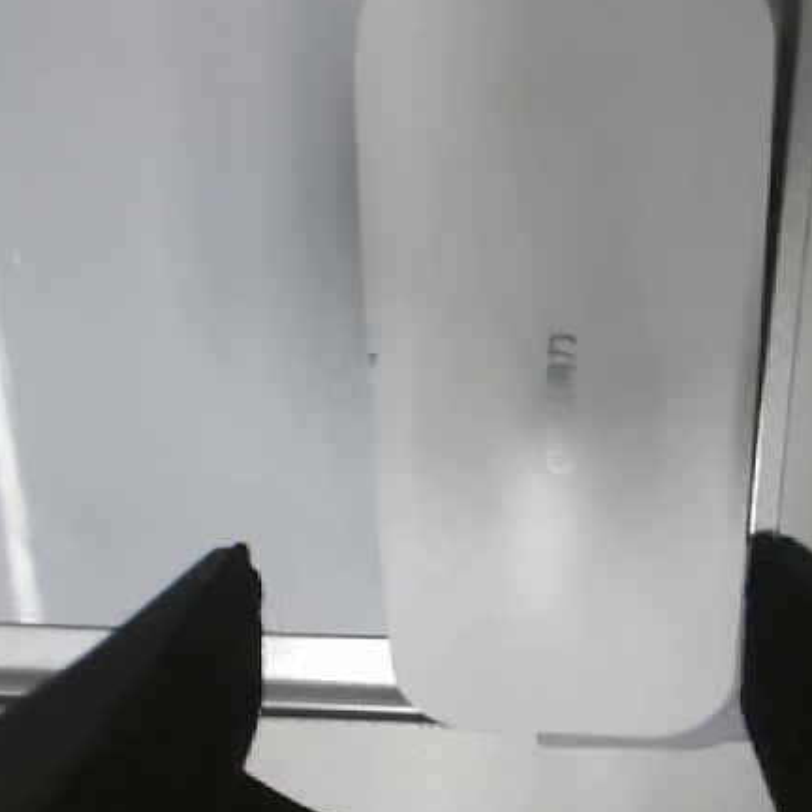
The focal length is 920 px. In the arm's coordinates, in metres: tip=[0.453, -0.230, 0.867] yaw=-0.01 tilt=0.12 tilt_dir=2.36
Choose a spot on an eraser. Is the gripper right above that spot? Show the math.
Eraser: pixel (559, 369)
Spot straight below the gripper: (514, 453)
Offset right in the image ≈ 0.008 m
Offset up in the image ≈ 0.015 m
Image right, in the arm's axes = (cos(yaw), sin(yaw)) = (cos(-0.01), sin(-0.01)) = (1.000, -0.010)
Image up, in the arm's axes = (-sin(yaw), cos(yaw)) = (0.010, 1.000)
Move = offset right · image right + offset up · image up = 0.008 · (1.000, -0.010) + 0.015 · (0.010, 1.000) = (0.008, 0.015) m
New position = tip + move = (0.453, -0.230) + (0.008, 0.015) = (0.461, -0.215) m
Distance to move = √(0.008² + 0.015²) = 0.017 m
Lined up (within 0.02 m)? 0.017 < 0.02, so yes
